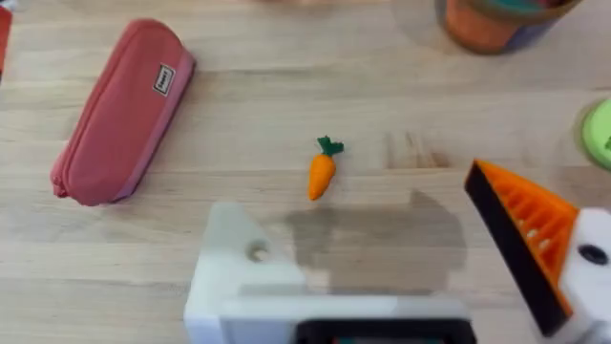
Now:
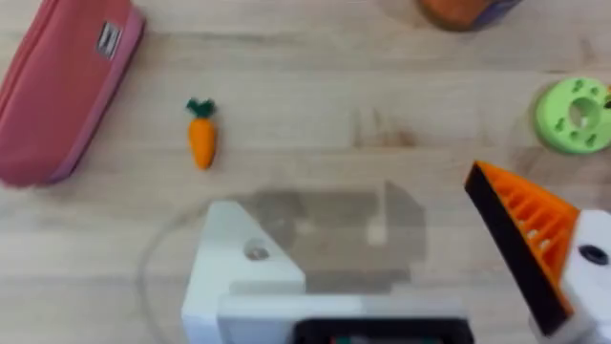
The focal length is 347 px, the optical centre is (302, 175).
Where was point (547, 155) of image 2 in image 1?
[596, 175]
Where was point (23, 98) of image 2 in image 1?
[96, 132]
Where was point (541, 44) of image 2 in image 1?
[585, 60]
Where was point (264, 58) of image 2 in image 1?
[301, 88]
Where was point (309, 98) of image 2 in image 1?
[343, 124]
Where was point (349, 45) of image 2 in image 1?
[381, 72]
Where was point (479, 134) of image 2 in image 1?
[518, 154]
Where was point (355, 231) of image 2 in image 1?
[388, 252]
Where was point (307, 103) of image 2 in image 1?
[341, 128]
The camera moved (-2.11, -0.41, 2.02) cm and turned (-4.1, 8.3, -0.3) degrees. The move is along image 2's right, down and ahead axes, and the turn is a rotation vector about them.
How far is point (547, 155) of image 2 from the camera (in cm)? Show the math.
Match in image 1: (596, 175)
Lens distortion: small
Corrected for the turn = (596, 175) rotated by (4.1, -8.3, 0.3) degrees = (519, 153)
Parallax in x = 519 - 547 = -28 px
Pixels from centre = 519 - 302 = 217 px
Depth = (focal length * move right - pixels from centre * move ahead) / parallax = (347 * (-2.11) - 217 * 2.02) / (-28) = (-732.17 - 438.34) / (-28) = -1170.51 / (-28) = 41.8 cm
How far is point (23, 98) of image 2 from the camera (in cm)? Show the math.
Match in image 1: (96, 132)
Lens distortion: small
Corrected for the turn = (96, 132) rotated by (4.1, -8.3, 0.3) degrees = (18, 99)
Parallax in x = 18 - 23 = -5 px, too small to triangulate
Depth by eye ~ 34.3 cm
